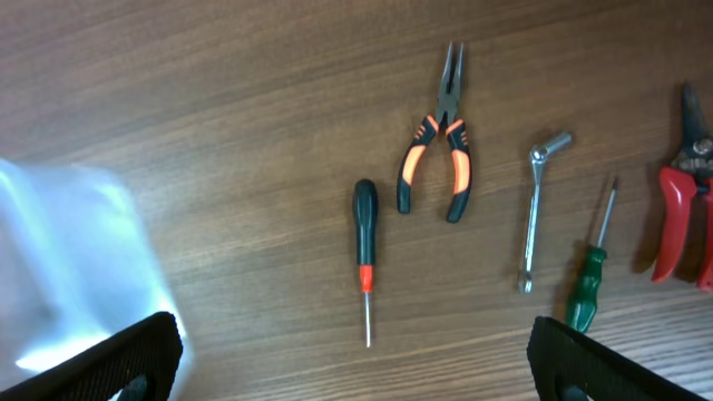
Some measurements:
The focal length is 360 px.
The lateral shift required before the jaws line up with the pliers near (443, 120) is 8 cm to the right.
Relative to the jaws, the side-to-side position of the red handle near (676, 183) is 26 cm to the right.
Only counting the approach direction, the red handle near (676, 183) is forward of the fingertip plane by 20 cm.
Ignoring sideways offset, the pliers near (443, 120) are ahead of the fingertips along the gripper's axis by 26 cm.
